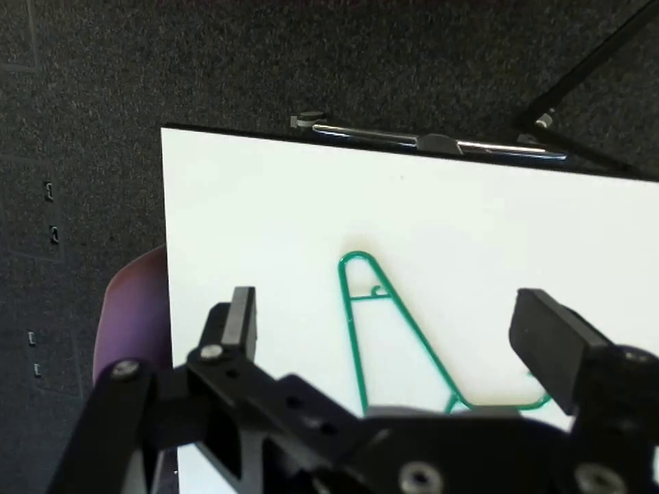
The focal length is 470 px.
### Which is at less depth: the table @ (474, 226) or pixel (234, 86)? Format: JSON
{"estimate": "table @ (474, 226)"}

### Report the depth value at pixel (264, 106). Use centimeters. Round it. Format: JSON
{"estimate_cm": 123}

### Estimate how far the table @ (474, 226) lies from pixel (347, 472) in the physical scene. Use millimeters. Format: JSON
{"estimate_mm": 475}

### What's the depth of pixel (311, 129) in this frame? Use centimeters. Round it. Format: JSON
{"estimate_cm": 116}

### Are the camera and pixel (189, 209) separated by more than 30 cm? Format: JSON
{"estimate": true}

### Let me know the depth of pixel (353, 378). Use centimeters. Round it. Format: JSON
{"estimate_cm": 62}

